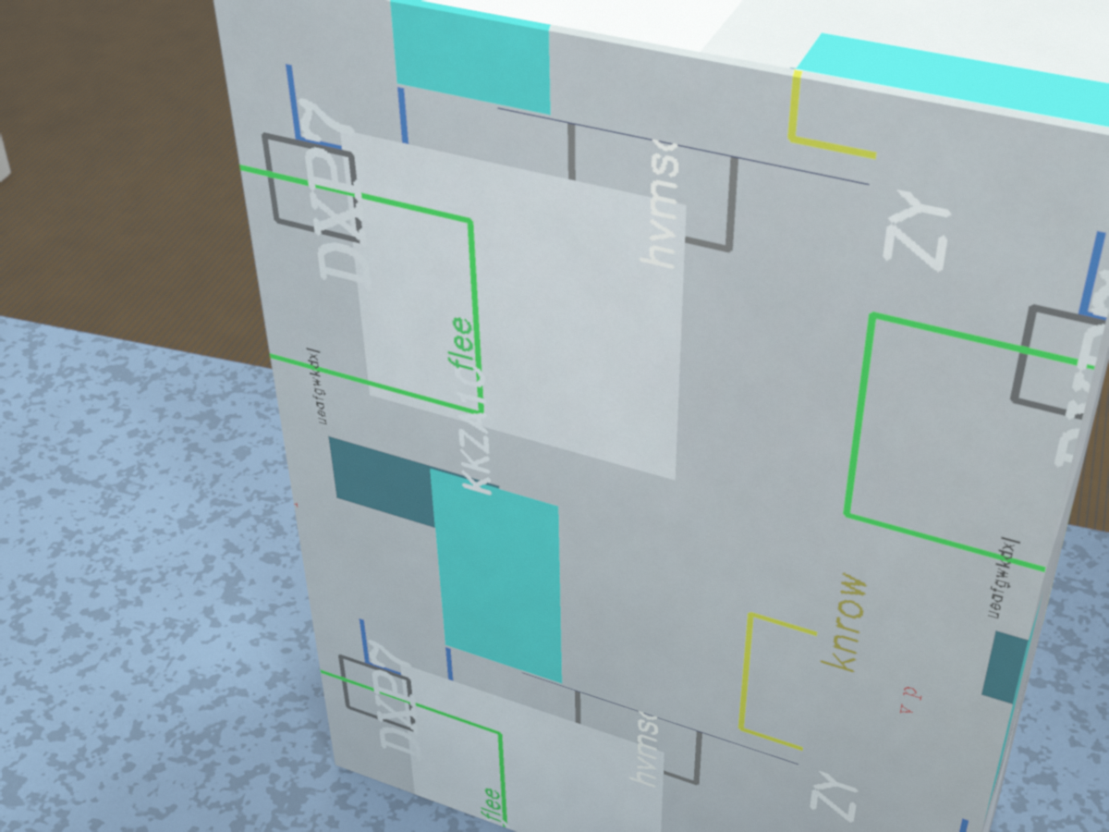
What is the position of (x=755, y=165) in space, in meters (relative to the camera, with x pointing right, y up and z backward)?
(0.033, 0.041, -0.263)

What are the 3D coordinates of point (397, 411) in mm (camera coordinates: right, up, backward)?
(-32, 1, -334)

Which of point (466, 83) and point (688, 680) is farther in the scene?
point (688, 680)

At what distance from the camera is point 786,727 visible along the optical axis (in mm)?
341

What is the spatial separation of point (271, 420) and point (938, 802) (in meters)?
0.278

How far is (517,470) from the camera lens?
12.96 inches

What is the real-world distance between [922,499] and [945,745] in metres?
0.063

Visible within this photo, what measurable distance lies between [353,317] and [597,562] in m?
0.071

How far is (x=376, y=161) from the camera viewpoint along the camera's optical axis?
296mm

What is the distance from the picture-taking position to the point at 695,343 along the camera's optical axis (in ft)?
0.952

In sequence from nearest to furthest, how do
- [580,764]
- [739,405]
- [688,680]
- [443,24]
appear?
[443,24] < [739,405] < [688,680] < [580,764]

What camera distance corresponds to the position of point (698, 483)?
0.310 meters

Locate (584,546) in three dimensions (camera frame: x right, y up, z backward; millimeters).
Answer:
(6, -27, -334)

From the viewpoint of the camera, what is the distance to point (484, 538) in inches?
13.62

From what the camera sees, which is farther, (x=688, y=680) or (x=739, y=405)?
(x=688, y=680)

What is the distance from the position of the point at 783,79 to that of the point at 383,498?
0.143m

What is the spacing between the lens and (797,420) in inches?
11.45

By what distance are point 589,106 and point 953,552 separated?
0.341ft

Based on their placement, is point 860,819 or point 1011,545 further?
point 860,819

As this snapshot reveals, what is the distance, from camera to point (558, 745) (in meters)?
0.379

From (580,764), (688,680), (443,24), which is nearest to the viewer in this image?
(443,24)

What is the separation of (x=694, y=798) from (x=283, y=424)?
0.126 m

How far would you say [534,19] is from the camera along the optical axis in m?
0.266
